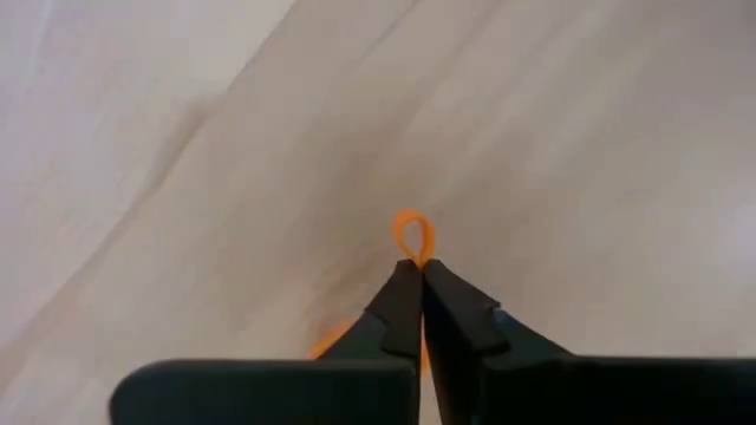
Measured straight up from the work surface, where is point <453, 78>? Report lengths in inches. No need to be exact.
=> 0
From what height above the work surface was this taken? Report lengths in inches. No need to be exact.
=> 5
